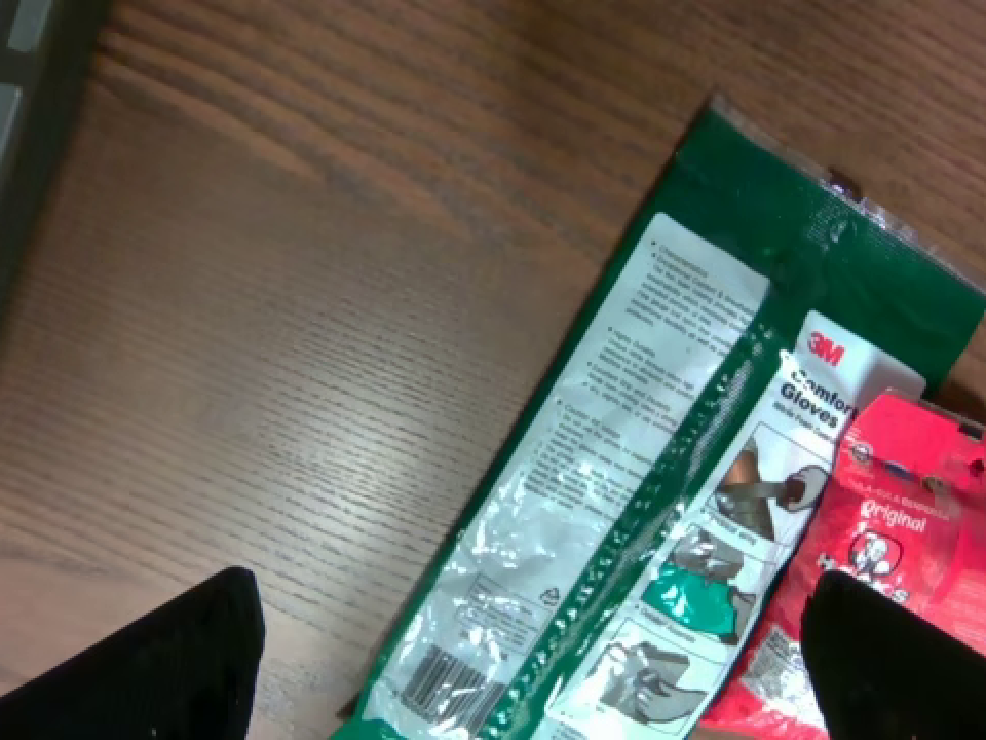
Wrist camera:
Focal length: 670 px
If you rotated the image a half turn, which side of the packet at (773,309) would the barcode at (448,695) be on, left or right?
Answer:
right
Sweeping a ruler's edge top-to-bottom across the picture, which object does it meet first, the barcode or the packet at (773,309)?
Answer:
the packet
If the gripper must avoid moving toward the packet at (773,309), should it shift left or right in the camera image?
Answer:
left
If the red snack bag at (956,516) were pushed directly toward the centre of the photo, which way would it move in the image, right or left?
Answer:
left
